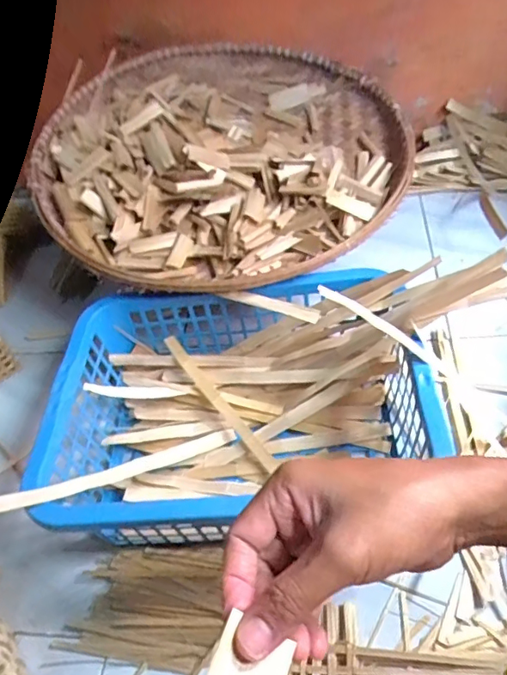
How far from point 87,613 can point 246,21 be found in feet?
4.146

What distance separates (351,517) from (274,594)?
52 mm

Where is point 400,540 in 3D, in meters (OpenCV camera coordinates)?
(0.069, 0.096, 0.241)

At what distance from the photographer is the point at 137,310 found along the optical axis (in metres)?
0.682

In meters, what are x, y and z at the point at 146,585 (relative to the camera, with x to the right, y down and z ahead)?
(-0.115, 0.266, 0.550)

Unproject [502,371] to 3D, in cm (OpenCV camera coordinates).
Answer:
(32.7, 4.5, 67.3)

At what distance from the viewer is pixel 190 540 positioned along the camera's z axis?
0.561 metres

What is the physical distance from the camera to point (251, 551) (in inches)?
10.64

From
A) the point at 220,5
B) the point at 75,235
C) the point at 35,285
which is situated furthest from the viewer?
the point at 220,5

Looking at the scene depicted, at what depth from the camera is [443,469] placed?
0.265m

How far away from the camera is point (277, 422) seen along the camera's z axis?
2.054ft

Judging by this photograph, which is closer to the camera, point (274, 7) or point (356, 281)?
point (356, 281)

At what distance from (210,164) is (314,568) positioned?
0.643 m

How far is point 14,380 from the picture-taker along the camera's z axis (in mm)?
797

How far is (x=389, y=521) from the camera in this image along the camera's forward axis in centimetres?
24.3

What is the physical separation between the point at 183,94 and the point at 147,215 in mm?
310

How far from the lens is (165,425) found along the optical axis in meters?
0.655

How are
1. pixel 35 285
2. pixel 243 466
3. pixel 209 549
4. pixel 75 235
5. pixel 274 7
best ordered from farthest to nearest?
1. pixel 274 7
2. pixel 35 285
3. pixel 75 235
4. pixel 243 466
5. pixel 209 549

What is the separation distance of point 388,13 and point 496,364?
611 millimetres

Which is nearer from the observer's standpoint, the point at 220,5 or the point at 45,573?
the point at 45,573

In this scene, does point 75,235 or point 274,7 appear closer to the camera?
point 75,235

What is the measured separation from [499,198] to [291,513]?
81.2 cm

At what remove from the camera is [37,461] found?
0.542 meters
